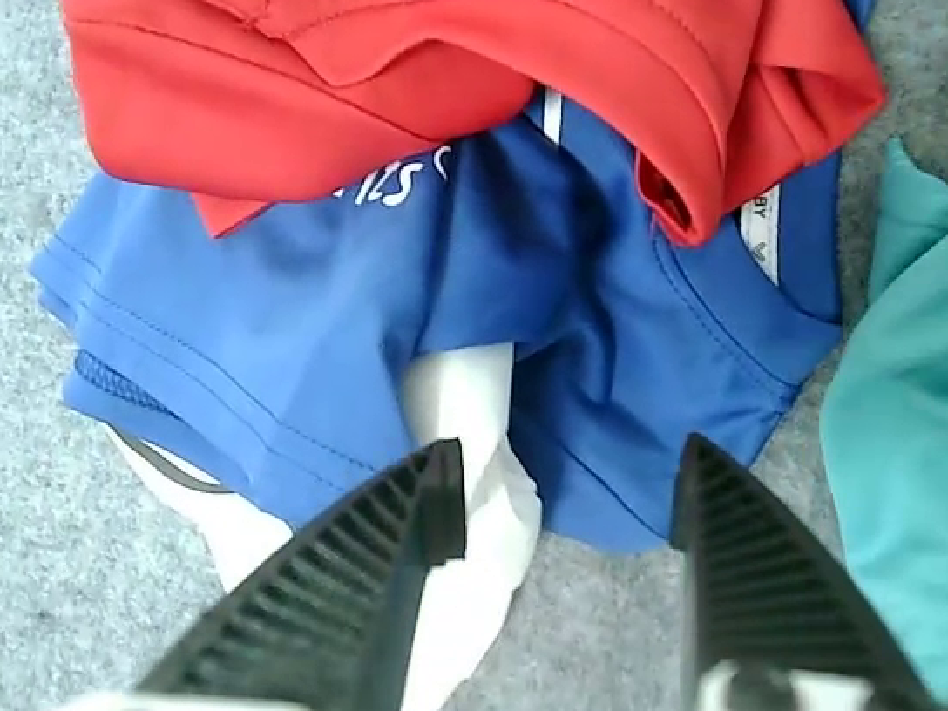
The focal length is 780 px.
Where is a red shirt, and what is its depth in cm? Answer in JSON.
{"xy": [476, 28], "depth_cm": 17.0}
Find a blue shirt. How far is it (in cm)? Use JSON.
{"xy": [530, 291], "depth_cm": 19.4}
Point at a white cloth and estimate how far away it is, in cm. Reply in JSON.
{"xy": [502, 539], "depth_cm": 20.1}
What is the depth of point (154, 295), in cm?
23.2
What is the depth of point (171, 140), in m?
0.186
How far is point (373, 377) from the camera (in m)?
0.168
